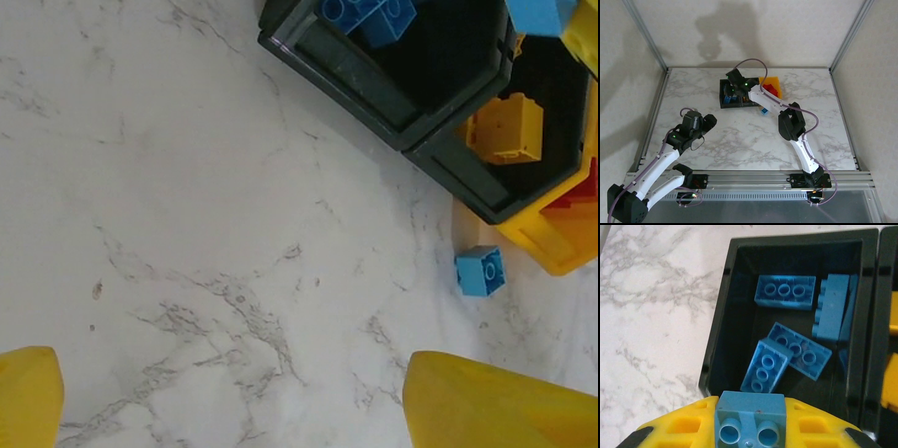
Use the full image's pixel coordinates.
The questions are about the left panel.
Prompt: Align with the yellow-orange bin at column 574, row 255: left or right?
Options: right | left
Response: right

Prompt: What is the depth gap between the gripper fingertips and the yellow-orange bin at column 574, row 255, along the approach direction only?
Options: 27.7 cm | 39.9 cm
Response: 27.7 cm

